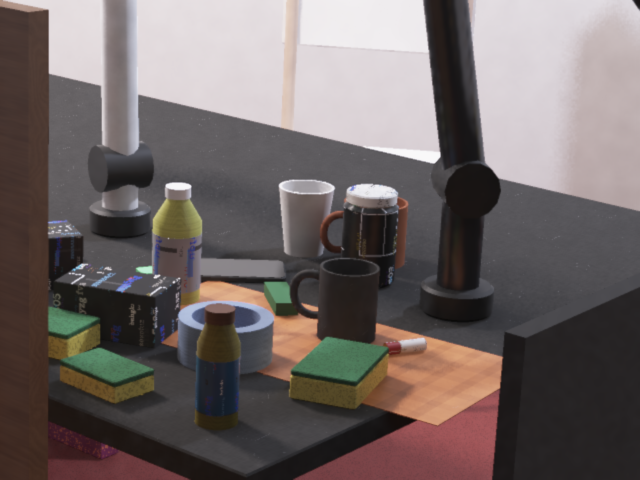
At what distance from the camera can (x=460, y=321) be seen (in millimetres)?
2005

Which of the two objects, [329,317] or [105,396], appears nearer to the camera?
[105,396]

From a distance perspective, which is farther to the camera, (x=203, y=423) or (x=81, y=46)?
(x=81, y=46)

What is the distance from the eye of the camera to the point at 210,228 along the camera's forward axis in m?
2.333

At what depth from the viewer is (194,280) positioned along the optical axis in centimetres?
201.6

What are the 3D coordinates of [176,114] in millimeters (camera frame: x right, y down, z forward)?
(-257, -225, 3009)

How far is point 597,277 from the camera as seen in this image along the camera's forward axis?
2204mm

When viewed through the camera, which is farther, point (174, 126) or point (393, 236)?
point (174, 126)

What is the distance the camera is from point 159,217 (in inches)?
78.59

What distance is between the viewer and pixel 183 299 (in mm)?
2013

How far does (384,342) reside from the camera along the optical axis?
192.5cm

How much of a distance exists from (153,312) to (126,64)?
0.486 metres

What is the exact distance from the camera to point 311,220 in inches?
86.77

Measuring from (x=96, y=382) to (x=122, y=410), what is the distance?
46 mm

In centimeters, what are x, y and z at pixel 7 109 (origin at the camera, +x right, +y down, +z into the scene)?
(-23.4, -9.8, 125.4)

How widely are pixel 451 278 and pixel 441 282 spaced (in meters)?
0.016

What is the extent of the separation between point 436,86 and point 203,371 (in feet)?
1.627
